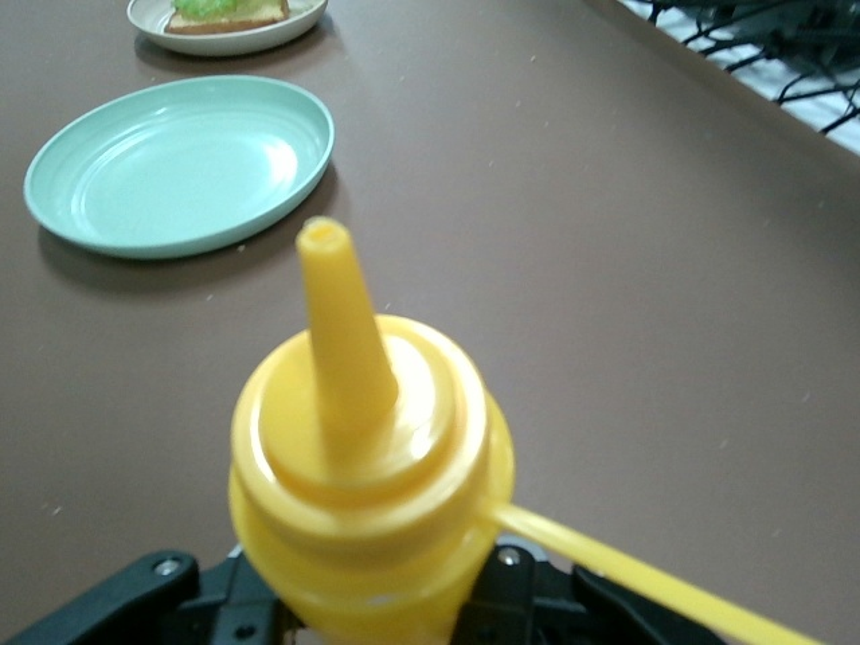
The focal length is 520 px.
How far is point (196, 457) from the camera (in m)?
0.235
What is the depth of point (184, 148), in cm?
38.2
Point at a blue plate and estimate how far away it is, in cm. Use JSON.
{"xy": [180, 168], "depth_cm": 36.7}
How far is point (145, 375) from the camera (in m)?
0.264
